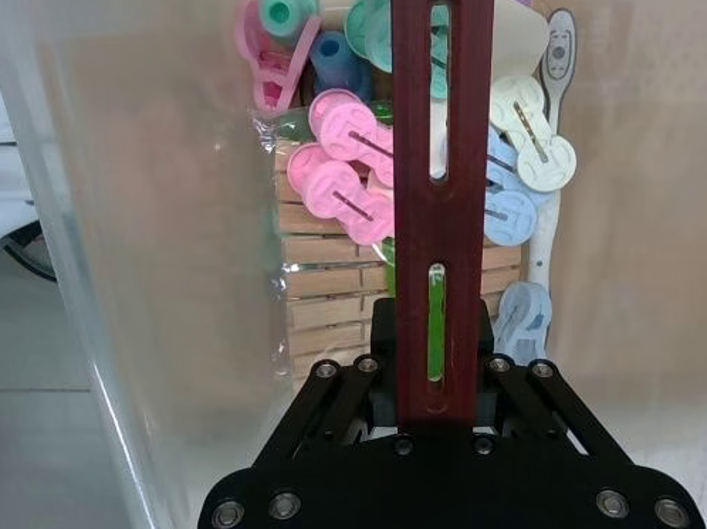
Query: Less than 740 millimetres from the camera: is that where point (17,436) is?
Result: no
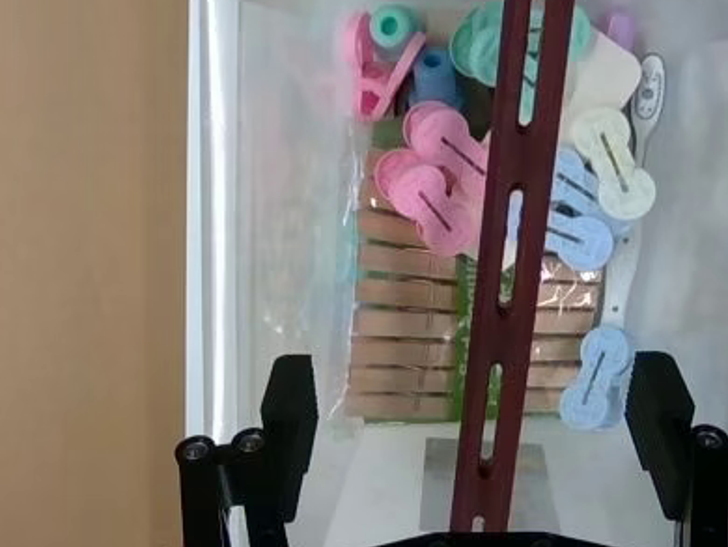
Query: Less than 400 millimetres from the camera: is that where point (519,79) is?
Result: yes
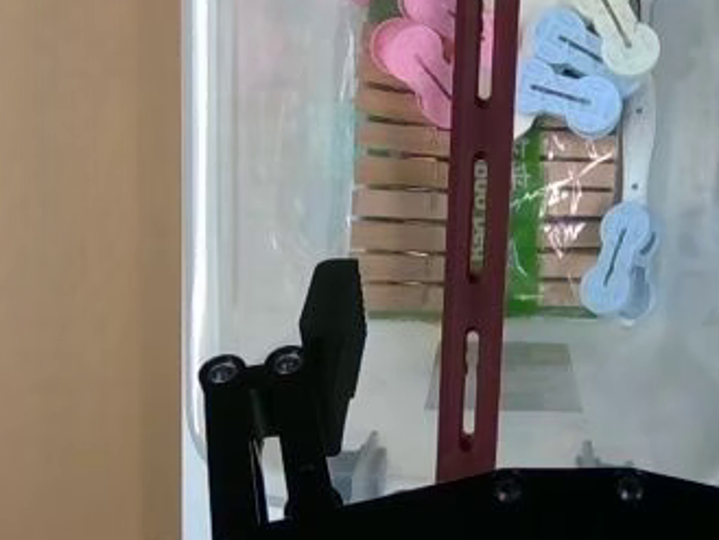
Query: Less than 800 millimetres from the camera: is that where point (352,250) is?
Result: yes
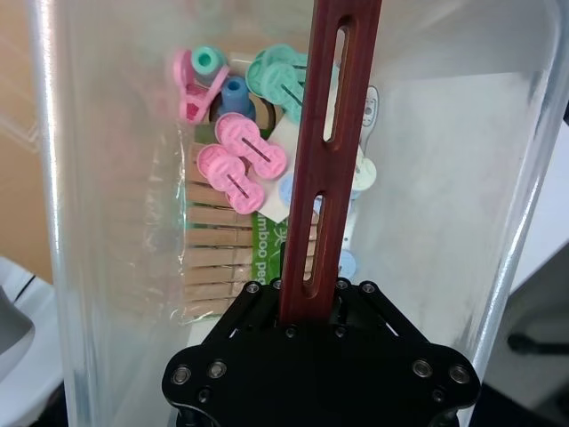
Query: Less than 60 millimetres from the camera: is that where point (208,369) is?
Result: no
